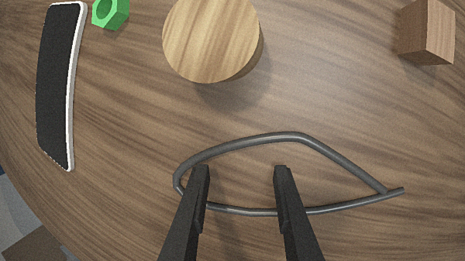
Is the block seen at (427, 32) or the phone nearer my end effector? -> block
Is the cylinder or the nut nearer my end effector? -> cylinder
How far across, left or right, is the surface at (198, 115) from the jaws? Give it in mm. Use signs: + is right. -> -25
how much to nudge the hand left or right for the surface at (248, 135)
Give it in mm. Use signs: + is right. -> 4
